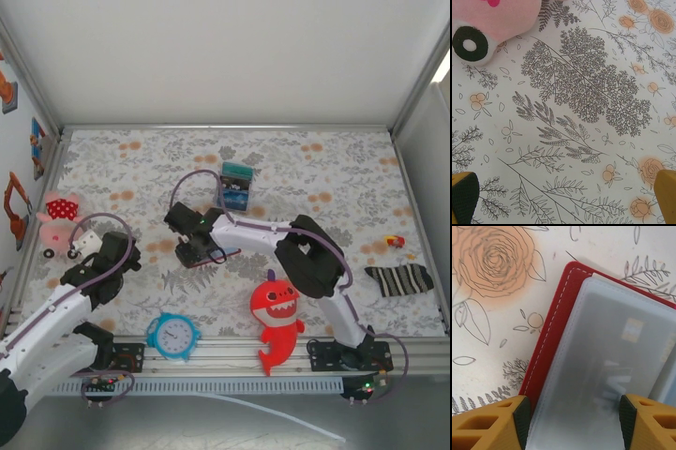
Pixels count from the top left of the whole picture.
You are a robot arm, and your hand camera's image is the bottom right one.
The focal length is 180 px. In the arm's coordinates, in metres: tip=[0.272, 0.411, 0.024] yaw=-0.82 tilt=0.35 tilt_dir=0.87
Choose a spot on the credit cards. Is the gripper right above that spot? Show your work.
Credit cards: pixel (634, 343)
Where the gripper would land: (575, 400)
Error right in the picture ≈ 0.030 m
Error up in the picture ≈ 0.031 m
Picture right, in the arm's axes = (cos(yaw), sin(yaw)) = (cos(-0.82), sin(-0.82)) = (0.682, -0.731)
Picture up, in the arm's axes = (-sin(yaw), cos(yaw)) = (0.731, 0.682)
Move = error right × picture right + error up × picture up = 0.030 × (0.682, -0.731) + 0.031 × (0.731, 0.682) = (0.043, -0.001) m
Goal = tip + move = (0.272, 0.411) + (0.043, -0.001) = (0.315, 0.410) m
Length of the move = √(0.043² + (-0.001)²) = 0.043 m
Lined up (within 0.02 m)? 0.043 ≥ 0.02, so no
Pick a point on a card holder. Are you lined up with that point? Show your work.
Card holder: pixel (547, 333)
Where the gripper would land: (575, 400)
Error right in the picture ≈ -0.015 m
Error up in the picture ≈ 0.036 m
Picture right, in the arm's axes = (cos(yaw), sin(yaw)) = (cos(-0.82), sin(-0.82)) = (0.682, -0.731)
Picture up, in the arm's axes = (-sin(yaw), cos(yaw)) = (0.731, 0.682)
Move = error right × picture right + error up × picture up = -0.015 × (0.682, -0.731) + 0.036 × (0.731, 0.682) = (0.016, 0.036) m
Goal = tip + move = (0.272, 0.411) + (0.016, 0.036) = (0.288, 0.447) m
Length of the move = √(0.016² + 0.036²) = 0.039 m
Lined up (within 0.02 m)? 0.039 ≥ 0.02, so no
